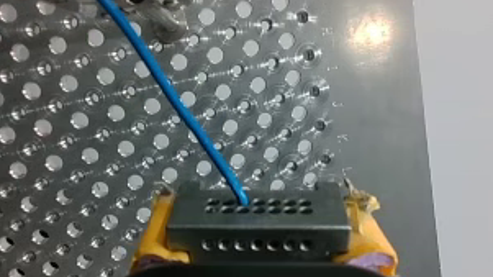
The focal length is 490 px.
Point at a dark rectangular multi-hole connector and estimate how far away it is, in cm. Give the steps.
Position in the image: (290, 228)
Edges: (167, 222), (348, 222)
Apparent size = 348 - 167 = 181 px
Actual size ≈ 4.3 cm
Distance from the camera = focal length * actual size / apparent size = 490 * 4.3 / 181 = 11.6 cm
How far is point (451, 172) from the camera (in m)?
0.34
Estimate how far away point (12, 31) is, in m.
0.26
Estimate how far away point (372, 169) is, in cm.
32.1
